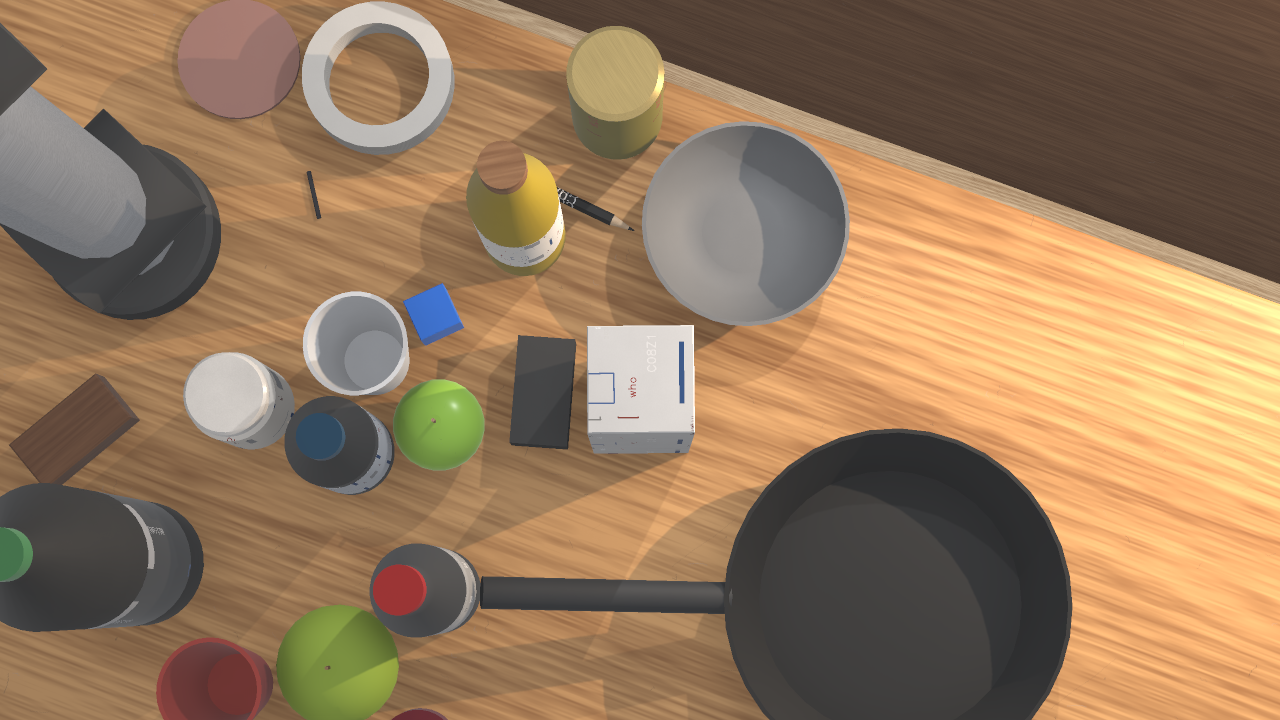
> How far do you reckon the pan at pixel 872,587 is from the cube at pixel 433,314 (m)?
0.37
> Compared with the spot at 744,50, is the cube at pixel 433,314 farther from the camera?
No.
> what is distance of the pan at pixel 872,587 to the camera
Report lengths in m.
1.36
> Tell me how far into the scene the bottle at pixel 339,446 sits, measured from the camera. Report lengths in m.
1.23
> Tell me if the spot at 50,140 is farther away than the coaster at pixel 239,59.
No.
> hey which is further back, the spot at 735,98 or the spot at 943,560
spot at 735,98
